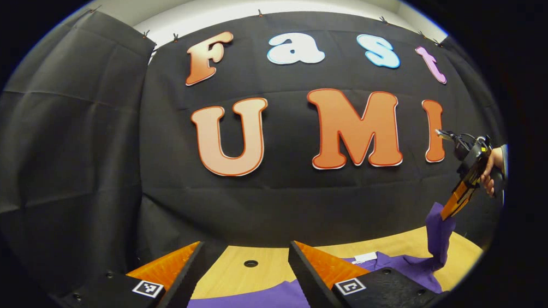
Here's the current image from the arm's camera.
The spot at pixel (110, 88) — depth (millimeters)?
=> Approx. 524 mm
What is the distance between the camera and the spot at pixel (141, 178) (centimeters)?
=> Approx. 72.7 cm
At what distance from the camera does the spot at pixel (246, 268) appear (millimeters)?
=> Approx. 535 mm
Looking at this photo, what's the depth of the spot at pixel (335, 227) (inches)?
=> Approx. 26.9 in
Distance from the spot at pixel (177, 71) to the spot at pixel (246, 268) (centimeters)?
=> Approx. 117.4 cm
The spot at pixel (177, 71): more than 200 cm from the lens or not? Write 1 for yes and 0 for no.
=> 0
